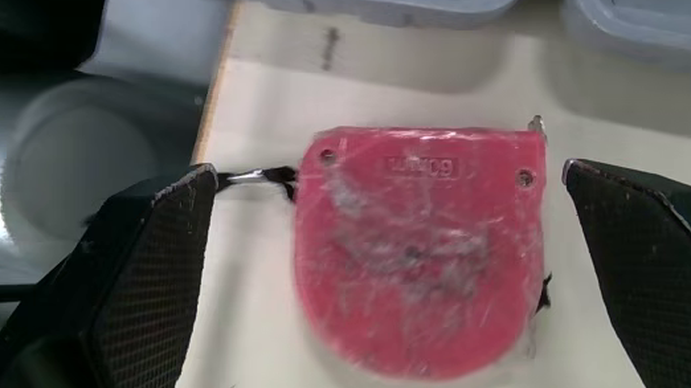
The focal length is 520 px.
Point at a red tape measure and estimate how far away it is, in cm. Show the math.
Position in the image: (418, 249)
Endpoints: (417, 379), (420, 128)
Apparent span = sqrt((420 - 417)^2 + (379 - 128)^2) = 251 px
Physical span ≈ 5.5 cm
Depth = focal length * physical span / apparent span = 520 * 5.5 / 251 = 11.4 cm
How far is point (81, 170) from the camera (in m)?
0.219
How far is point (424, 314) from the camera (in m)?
0.114
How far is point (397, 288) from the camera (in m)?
0.116
